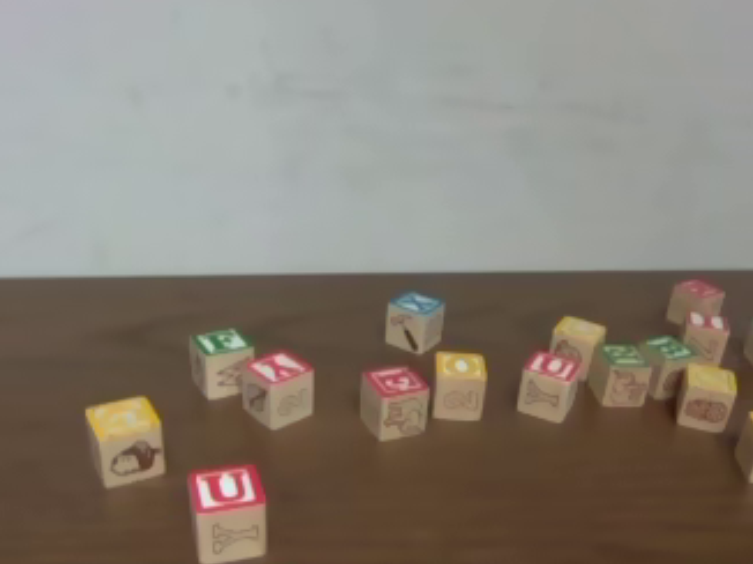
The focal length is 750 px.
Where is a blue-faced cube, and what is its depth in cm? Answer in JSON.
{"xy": [414, 313], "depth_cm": 50.6}
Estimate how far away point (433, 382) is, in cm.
48.7
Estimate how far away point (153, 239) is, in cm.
57.5
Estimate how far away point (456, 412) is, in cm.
44.9
